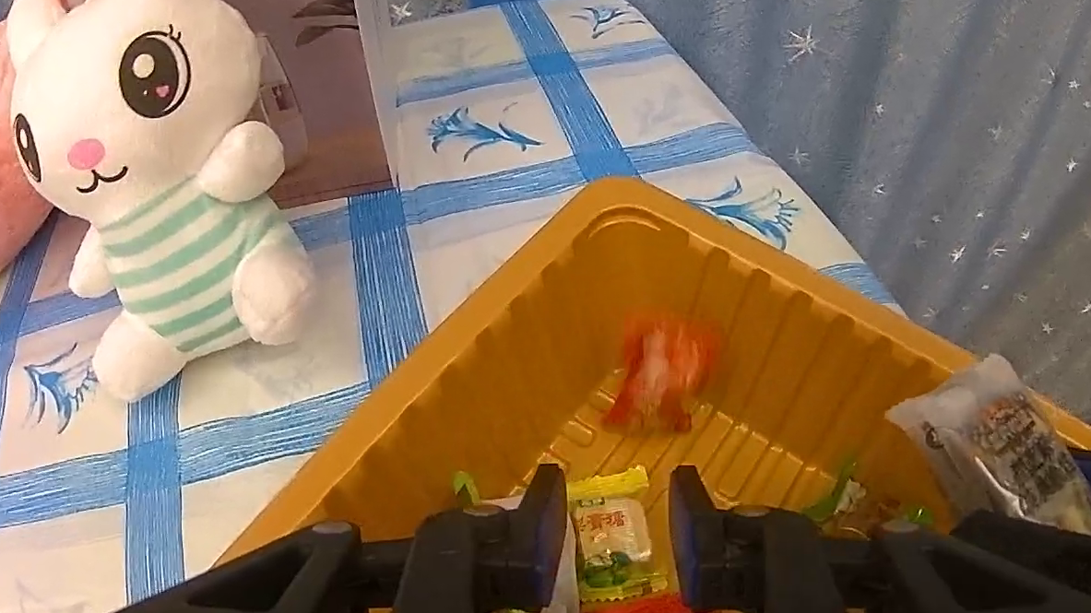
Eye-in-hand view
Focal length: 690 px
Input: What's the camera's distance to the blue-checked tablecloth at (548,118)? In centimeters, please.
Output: 38.1 cm.
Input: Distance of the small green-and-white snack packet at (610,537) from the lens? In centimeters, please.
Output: 21.6 cm.
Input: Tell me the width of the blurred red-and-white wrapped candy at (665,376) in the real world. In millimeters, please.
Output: 30 mm.
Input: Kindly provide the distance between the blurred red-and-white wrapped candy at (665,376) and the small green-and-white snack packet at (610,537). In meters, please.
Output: 0.059 m.
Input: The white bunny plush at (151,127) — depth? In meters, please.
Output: 0.190 m.
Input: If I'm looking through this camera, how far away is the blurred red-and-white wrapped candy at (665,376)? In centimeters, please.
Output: 24.0 cm.
